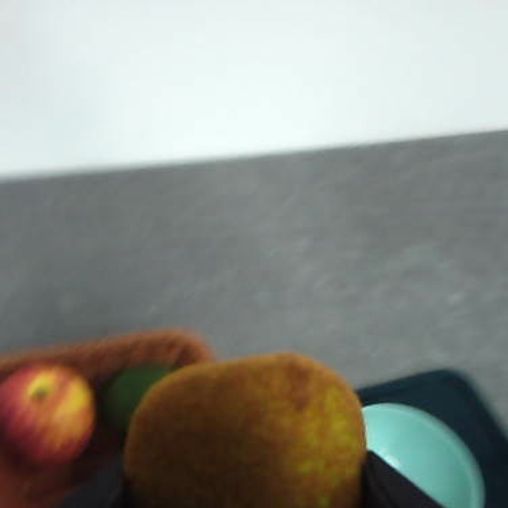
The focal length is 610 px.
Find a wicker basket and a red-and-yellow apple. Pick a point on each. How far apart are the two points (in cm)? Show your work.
Wicker basket: pixel (4, 493), depth ≈ 43.8 cm
Red-and-yellow apple: pixel (43, 411), depth ≈ 43.4 cm
Difference across the image ≈ 6.6 cm
Depth difference = 43.8 - 43.4 = 0.4 cm
Straight-line distance = √(difference across the image² + depth difference²) = √(6.6² + 0.4²) = 6.6 cm
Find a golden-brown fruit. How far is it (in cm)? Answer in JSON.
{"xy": [245, 451], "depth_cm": 9.9}
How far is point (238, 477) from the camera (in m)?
0.098
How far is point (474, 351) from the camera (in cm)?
64.1
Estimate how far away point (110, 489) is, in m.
0.106
